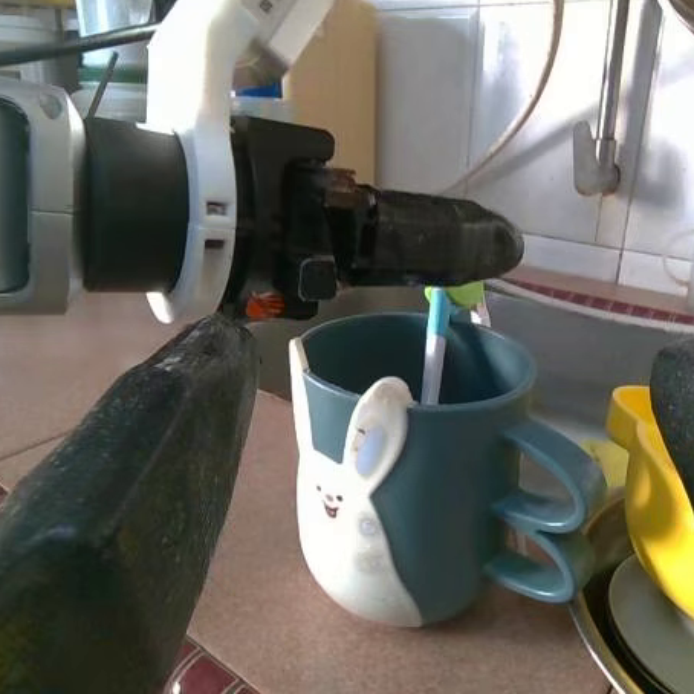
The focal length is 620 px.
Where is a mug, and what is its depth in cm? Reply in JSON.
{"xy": [411, 502], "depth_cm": 18.2}
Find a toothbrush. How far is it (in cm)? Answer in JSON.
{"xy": [439, 312], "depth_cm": 23.0}
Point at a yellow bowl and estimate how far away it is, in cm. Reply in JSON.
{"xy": [662, 529], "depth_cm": 18.7}
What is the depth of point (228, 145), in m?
0.15
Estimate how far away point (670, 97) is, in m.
0.58
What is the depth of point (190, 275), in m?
0.15
